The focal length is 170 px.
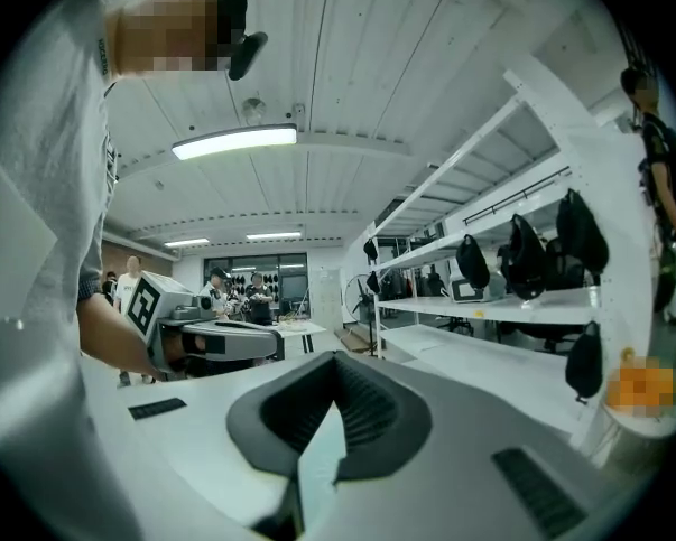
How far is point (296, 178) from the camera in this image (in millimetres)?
2320

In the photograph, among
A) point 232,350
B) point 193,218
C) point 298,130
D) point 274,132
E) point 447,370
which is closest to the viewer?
point 232,350

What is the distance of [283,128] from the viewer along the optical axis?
3.614 ft

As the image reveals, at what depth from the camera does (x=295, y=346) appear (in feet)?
11.351

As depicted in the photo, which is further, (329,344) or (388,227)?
(329,344)

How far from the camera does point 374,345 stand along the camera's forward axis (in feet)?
9.922

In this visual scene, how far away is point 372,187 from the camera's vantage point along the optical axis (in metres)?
2.723

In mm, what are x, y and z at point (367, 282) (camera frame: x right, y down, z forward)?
(348, 147, 1998)

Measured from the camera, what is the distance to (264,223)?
3.256 metres

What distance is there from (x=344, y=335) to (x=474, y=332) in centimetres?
275.2

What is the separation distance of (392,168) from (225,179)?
2.478 meters

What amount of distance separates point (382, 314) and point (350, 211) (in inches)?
131.32

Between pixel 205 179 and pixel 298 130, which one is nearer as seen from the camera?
pixel 298 130

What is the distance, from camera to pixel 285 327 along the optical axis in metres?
2.121

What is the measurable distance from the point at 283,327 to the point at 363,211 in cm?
285.5

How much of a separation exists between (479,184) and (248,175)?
2.670 meters

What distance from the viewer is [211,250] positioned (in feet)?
14.843

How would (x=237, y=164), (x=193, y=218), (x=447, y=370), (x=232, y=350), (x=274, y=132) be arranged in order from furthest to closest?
(x=193, y=218) → (x=237, y=164) → (x=274, y=132) → (x=447, y=370) → (x=232, y=350)

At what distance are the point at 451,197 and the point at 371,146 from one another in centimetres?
105.5

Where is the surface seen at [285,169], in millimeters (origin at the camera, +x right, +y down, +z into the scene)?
(-728, -1406, 2085)

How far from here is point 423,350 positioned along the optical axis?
1227mm

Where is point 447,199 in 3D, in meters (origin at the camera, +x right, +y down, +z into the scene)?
(0.930, -0.596, 1.228)

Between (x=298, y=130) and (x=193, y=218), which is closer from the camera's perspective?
(x=298, y=130)
